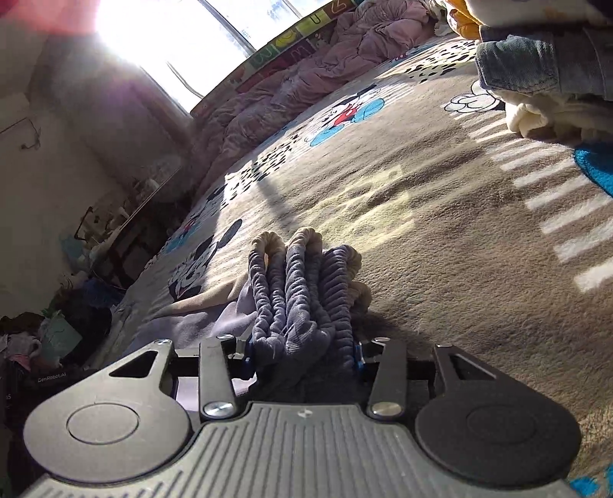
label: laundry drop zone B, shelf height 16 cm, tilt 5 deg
How far does the spot at x=261, y=40 lie from the point of view of this shot in centimeters?
approx. 127 cm

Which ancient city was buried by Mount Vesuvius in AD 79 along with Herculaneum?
Pompeii

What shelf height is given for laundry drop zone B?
The shelf height for laundry drop zone B is 16 cm.

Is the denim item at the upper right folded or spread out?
The denim item is folded and sitting in a stack.

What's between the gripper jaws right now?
a bunched-up greyish-purple cloth

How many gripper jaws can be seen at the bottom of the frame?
Two gripper jaws are visible.

What's the range from the camera to the spot at x=139, y=88 in centimeters?
approx. 146 cm

So how far away from us is the spot at x=119, y=239 in this picture in centimeters?
approx. 128 cm

